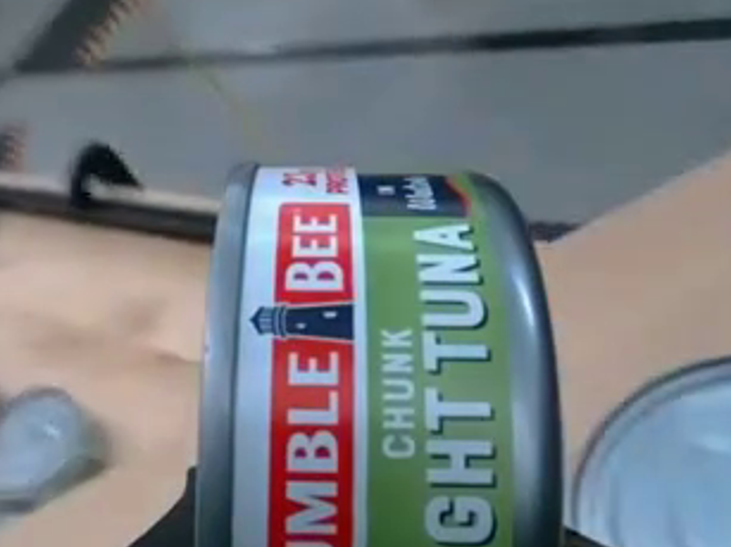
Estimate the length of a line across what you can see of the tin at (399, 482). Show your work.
Actual size ≈ 3.5 cm
Opposite edges: (199, 478), (560, 486)
Size in the image = √((560 − 199)² + (486 − 478)²) = 361 px
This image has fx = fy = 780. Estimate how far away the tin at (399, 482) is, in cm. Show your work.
Distance from the camera = focal length × actual size / size in the image = 780 × 3.5 / 361 = 7.6 cm
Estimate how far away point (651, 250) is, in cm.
25.9
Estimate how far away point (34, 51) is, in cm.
326.3
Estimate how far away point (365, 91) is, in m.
2.124
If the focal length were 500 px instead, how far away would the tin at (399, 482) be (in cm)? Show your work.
Distance from the camera = focal length × actual size / size in the image = 500 × 3.5 / 361 = 4.8 cm
